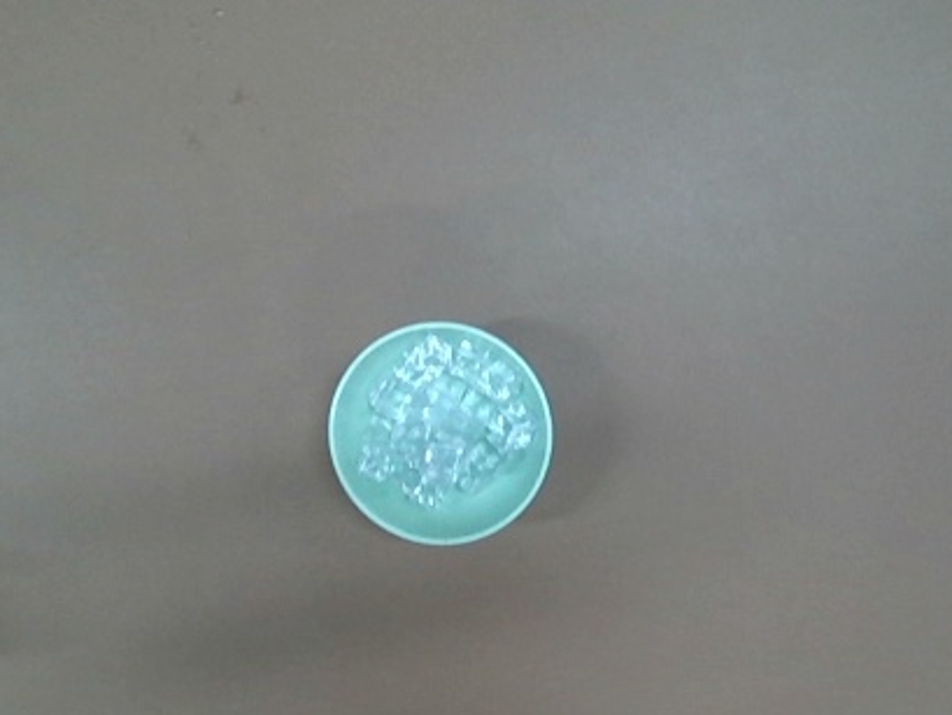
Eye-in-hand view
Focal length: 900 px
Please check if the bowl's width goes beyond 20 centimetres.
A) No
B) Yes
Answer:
A
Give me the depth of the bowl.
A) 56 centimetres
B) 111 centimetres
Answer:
A
